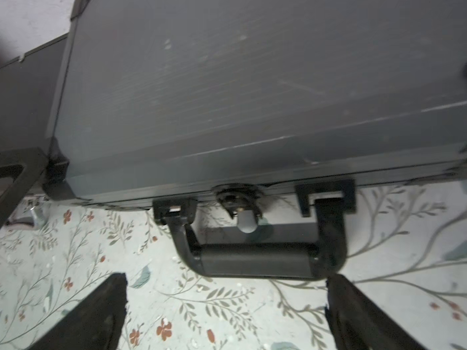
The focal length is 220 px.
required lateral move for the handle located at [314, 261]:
Right
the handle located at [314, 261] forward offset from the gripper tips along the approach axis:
0.049 meters
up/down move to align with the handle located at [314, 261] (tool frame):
Down by 0.041 meters
